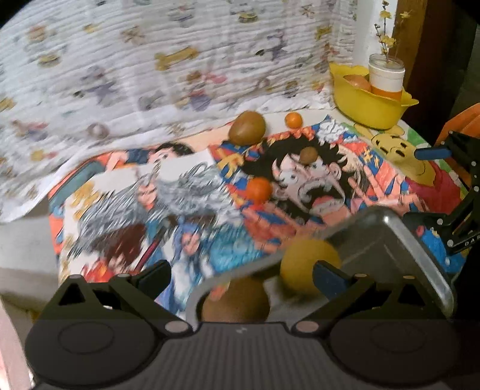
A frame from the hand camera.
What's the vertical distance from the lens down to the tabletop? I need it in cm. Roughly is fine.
23 centimeters
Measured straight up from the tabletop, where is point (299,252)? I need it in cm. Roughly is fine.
5 centimeters
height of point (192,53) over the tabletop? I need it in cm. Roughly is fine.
15 centimeters
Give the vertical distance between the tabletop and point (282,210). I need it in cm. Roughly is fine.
0 centimeters
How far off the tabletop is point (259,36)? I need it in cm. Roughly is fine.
17 centimeters
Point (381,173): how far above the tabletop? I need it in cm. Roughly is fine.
2 centimeters
